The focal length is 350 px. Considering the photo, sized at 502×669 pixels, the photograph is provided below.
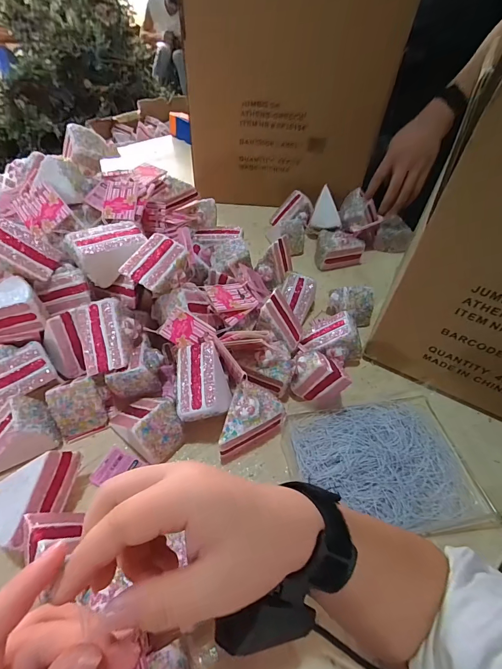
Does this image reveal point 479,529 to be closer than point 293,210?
Yes

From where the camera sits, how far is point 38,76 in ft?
6.87

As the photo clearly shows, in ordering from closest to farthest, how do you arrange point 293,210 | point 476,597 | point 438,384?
point 476,597 → point 438,384 → point 293,210

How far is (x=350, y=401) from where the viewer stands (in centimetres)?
48.5

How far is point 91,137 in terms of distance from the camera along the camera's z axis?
0.56 meters

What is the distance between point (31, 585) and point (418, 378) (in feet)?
1.64

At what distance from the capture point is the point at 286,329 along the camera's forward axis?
0.50 m

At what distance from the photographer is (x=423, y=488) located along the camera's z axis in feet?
1.32

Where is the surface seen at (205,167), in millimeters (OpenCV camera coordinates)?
(-103, -380, 786)

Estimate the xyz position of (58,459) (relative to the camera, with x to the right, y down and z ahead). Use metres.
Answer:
(-0.189, 0.122, 0.339)

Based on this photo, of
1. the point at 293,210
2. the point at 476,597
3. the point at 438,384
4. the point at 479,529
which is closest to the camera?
the point at 476,597

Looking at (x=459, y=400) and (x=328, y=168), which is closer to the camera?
(x=459, y=400)

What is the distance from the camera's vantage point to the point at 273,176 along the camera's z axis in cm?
80.1

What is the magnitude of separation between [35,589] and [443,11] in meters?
1.18

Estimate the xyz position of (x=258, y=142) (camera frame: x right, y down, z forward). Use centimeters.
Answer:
(1.5, -41.7, 75.1)

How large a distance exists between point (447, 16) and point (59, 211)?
942mm

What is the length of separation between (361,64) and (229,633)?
2.711ft

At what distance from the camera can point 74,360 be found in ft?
1.49

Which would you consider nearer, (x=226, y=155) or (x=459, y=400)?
(x=459, y=400)

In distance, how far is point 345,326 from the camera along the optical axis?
0.49 meters

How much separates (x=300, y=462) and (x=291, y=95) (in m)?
0.68

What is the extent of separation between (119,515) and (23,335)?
0.36 meters

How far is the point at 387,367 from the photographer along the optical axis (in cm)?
53.1
